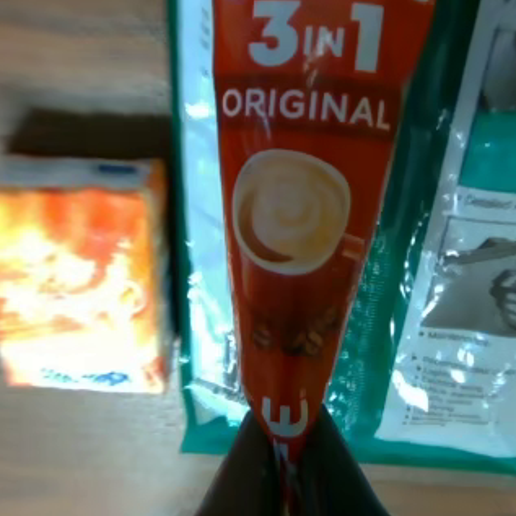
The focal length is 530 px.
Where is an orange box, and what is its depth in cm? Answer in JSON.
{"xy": [61, 215], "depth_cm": 13.8}
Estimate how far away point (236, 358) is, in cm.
18.1
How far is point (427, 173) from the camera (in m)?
0.138
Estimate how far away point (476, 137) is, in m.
0.130
